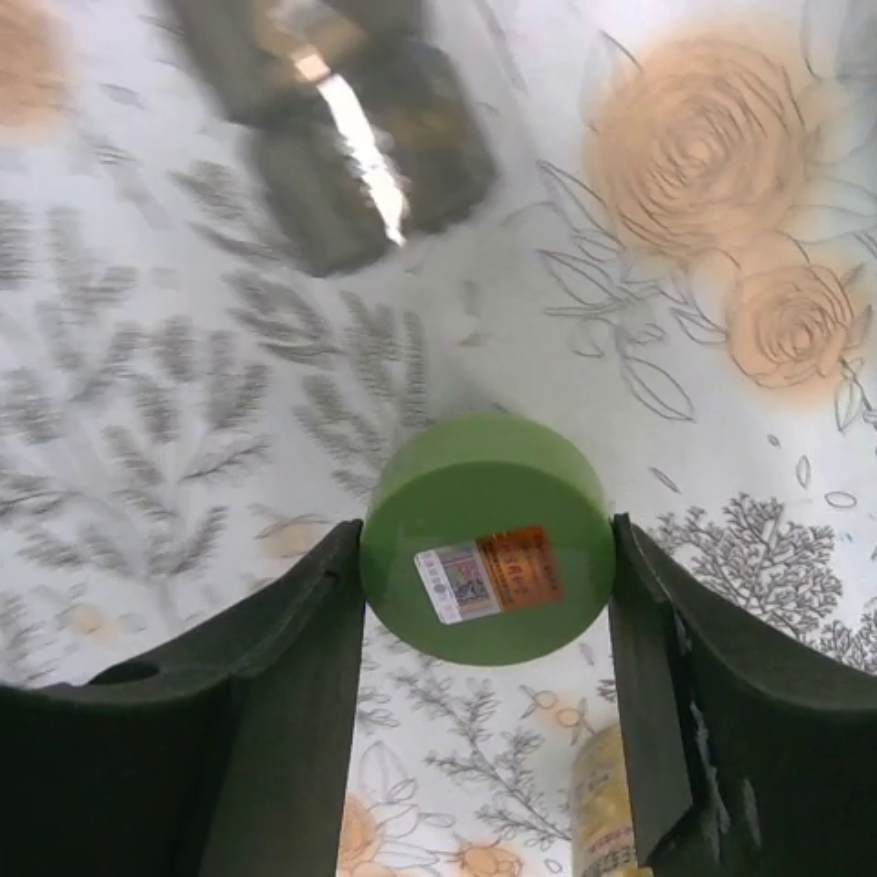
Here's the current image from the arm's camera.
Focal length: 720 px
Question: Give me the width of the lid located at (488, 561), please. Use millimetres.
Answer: About 46mm.

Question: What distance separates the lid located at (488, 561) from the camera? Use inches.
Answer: 5.3in from the camera.

